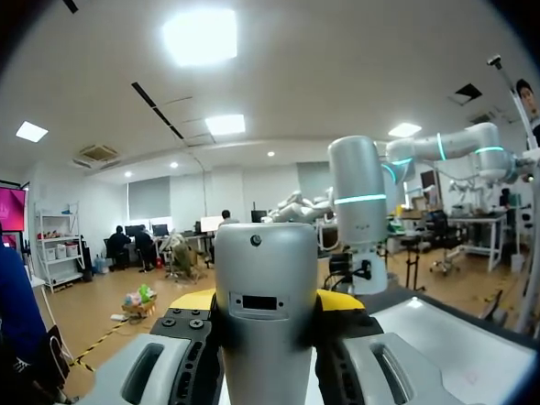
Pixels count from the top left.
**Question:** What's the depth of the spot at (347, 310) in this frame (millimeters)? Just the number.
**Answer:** 74

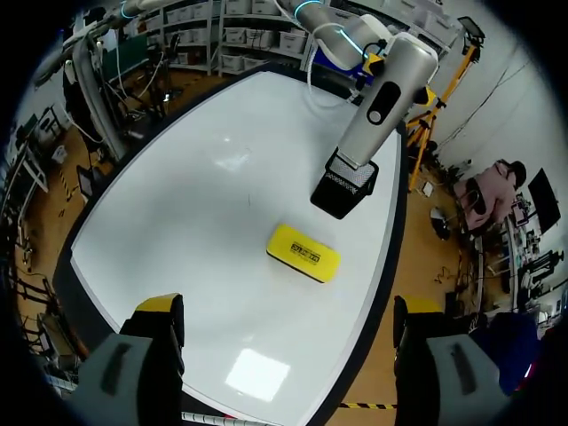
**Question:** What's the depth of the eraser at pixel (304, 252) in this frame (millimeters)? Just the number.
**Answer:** 275

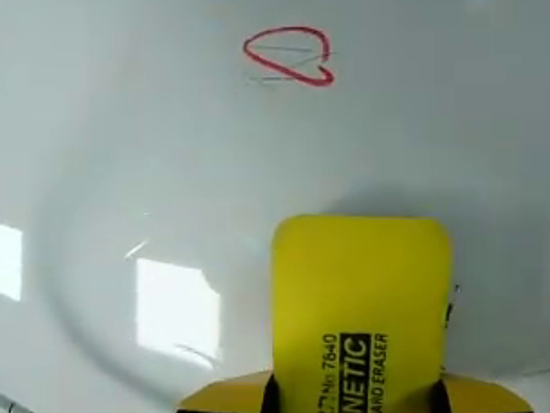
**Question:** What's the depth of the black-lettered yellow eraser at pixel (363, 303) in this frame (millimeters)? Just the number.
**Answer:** 90

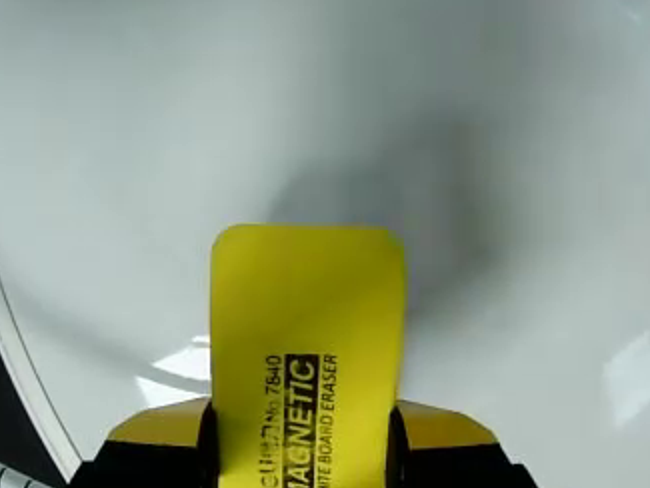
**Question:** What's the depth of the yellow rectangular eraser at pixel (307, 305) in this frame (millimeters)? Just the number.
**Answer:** 97

